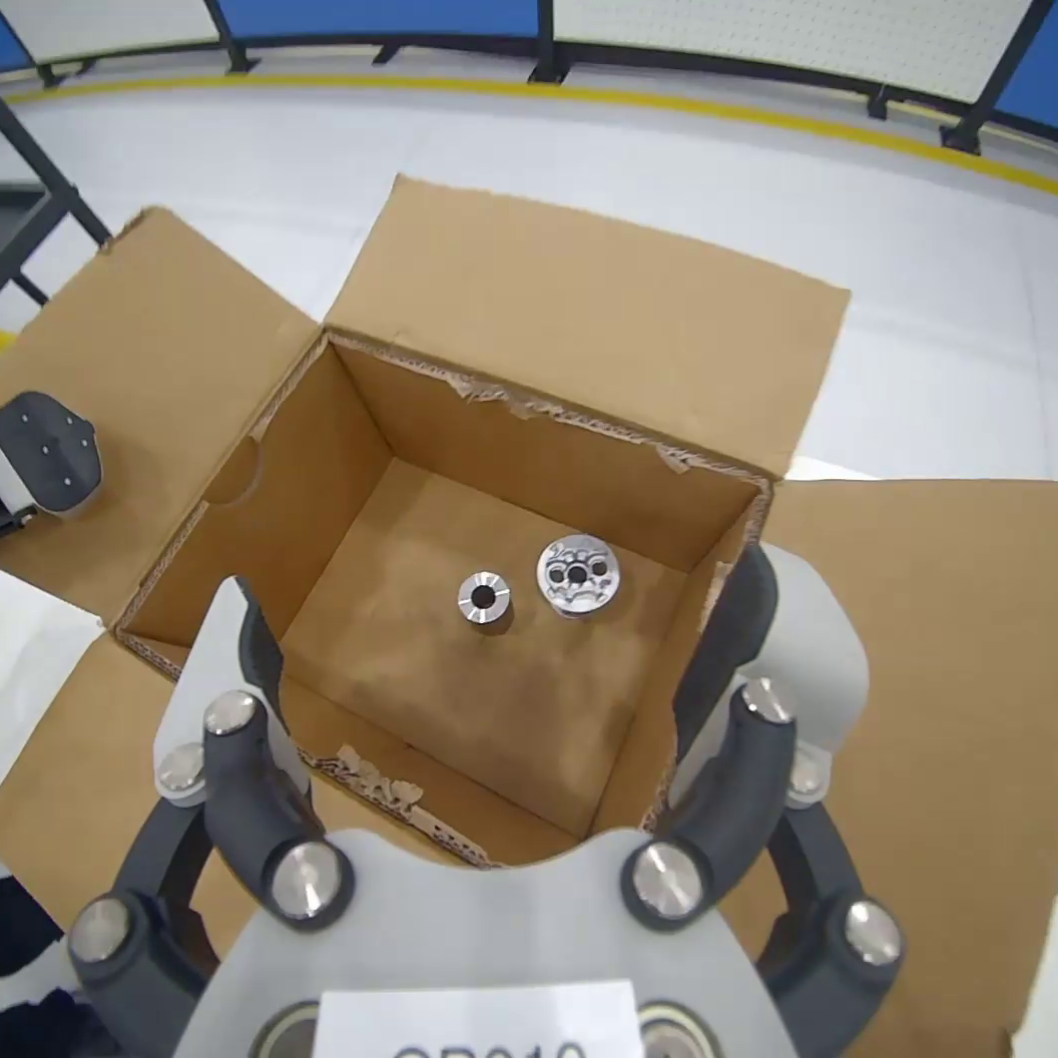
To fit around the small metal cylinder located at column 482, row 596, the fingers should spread 3.8 cm.
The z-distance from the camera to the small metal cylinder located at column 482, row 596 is 36.1 cm.
